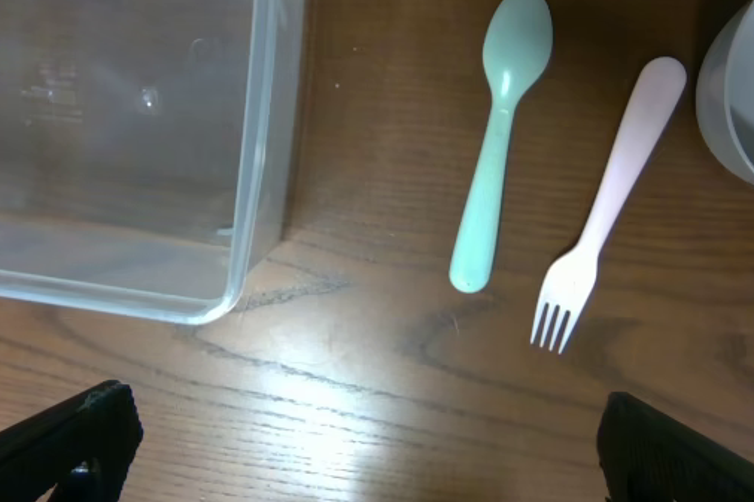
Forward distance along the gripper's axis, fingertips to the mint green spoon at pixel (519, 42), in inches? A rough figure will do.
8 inches
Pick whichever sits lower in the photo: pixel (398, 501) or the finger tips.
pixel (398, 501)
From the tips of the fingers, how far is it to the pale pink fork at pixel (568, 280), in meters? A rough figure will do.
0.20 meters
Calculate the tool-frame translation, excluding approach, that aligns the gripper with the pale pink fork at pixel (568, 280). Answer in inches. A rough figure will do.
right 4 inches, down 2 inches
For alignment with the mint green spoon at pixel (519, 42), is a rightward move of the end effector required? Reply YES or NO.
YES
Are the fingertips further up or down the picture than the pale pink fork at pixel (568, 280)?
down
